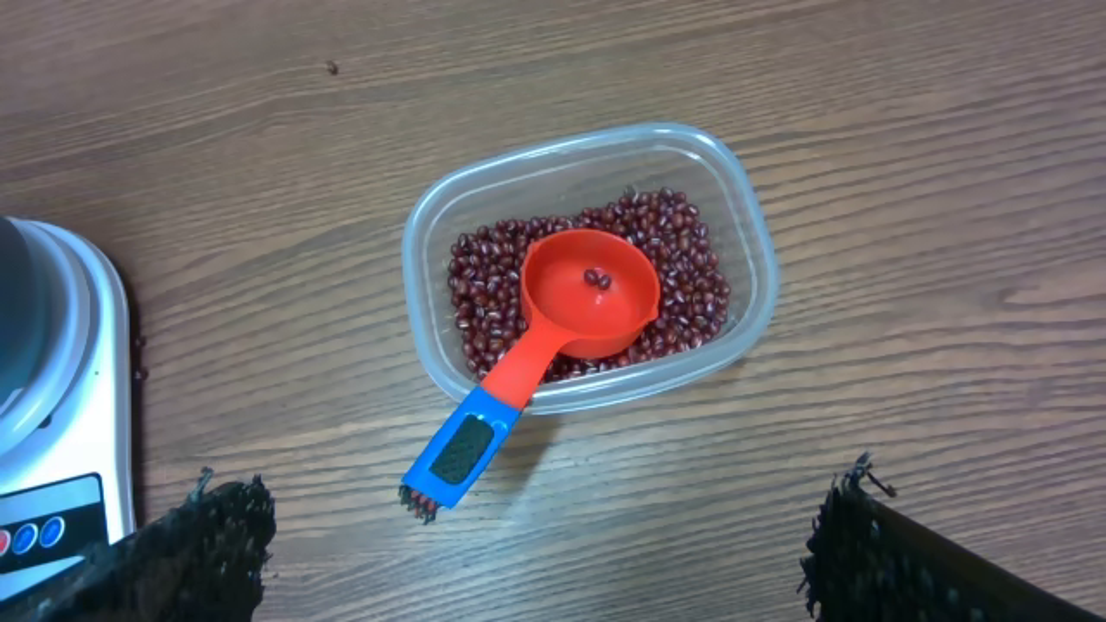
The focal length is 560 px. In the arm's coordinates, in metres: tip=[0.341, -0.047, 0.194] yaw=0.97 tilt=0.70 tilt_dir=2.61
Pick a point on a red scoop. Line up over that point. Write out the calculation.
Red scoop: pixel (584, 298)
Where the gripper would land: (571, 479)
Error right in the picture ≈ 0.007 m
Error up in the picture ≈ 0.089 m
Picture right, in the arm's axes = (cos(yaw), sin(yaw)) = (cos(0.97), sin(0.97)) = (0.565, 0.825)
Picture up, in the arm's axes = (-sin(yaw), cos(yaw)) = (-0.825, 0.565)
Move = error right × picture right + error up × picture up = 0.007 × (0.565, 0.825) + 0.089 × (-0.825, 0.565) = (-0.069, 0.056) m
Goal = tip + move = (0.341, -0.047) + (-0.069, 0.056) = (0.272, 0.009) m
Length of the move = √((-0.069)² + 0.056²) = 0.089 m
Lined up before the move (within 0.02 m)? 0.089 ≥ 0.02, so no
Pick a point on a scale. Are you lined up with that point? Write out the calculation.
Scale: pixel (63, 380)
Where the gripper would land: (571, 479)
Error right in the picture ≈ -0.267 m
Error up in the picture ≈ 0.048 m
Picture right, in the arm's axes = (cos(yaw), sin(yaw)) = (cos(0.97), sin(0.97)) = (0.565, 0.825)
Picture up, in the arm's axes = (-sin(yaw), cos(yaw)) = (-0.825, 0.565)
Move = error right × picture right + error up × picture up = -0.267 × (0.565, 0.825) + 0.048 × (-0.825, 0.565) = (-0.190, -0.193) m
Goal = tip + move = (0.341, -0.047) + (-0.190, -0.193) = (0.151, -0.240) m
Length of the move = √((-0.190)² + (-0.193)²) = 0.271 m
Lined up (within 0.02 m)? 0.271 ≥ 0.02, so no
